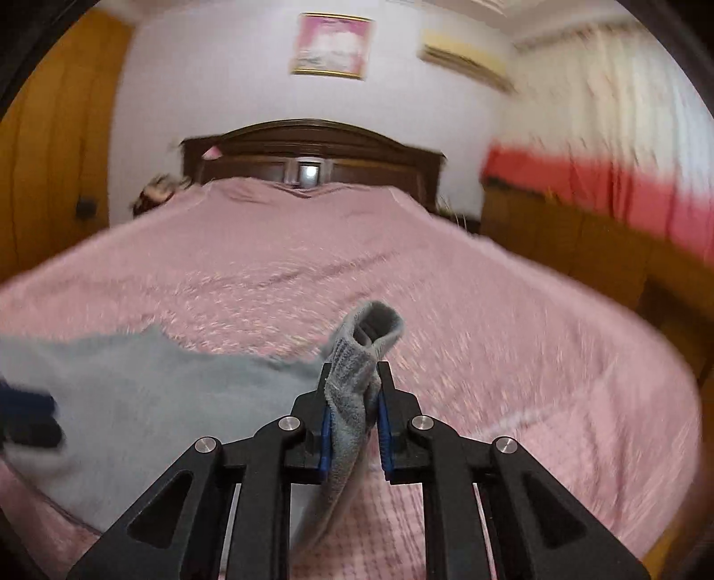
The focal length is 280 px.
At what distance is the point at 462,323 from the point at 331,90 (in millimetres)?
2142

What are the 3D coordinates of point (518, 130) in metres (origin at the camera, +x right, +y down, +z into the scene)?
(1.333, -1.403, 1.687)

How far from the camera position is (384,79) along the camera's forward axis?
1.679 m

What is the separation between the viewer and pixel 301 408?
0.286 ft

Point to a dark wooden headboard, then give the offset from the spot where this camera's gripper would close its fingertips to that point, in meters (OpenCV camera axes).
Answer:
[313, 152], offset (-0.338, -1.146, 1.722)

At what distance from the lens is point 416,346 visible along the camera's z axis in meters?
0.310

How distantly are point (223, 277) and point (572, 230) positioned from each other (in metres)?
1.773

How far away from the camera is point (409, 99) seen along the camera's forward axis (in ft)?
5.820

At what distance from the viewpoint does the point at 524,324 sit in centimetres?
36.9

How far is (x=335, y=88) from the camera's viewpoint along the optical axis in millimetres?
1675

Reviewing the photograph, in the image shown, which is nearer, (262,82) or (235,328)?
(235,328)

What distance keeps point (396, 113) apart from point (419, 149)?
0.353 meters

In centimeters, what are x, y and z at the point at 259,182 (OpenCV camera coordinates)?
(-62.5, -74.1, 155.8)

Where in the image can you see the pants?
(147, 397)

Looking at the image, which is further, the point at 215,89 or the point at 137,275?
the point at 215,89

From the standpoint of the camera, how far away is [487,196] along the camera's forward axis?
202.9 cm

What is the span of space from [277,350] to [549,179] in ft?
6.952

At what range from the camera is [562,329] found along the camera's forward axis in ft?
1.159

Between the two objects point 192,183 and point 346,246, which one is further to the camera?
point 192,183
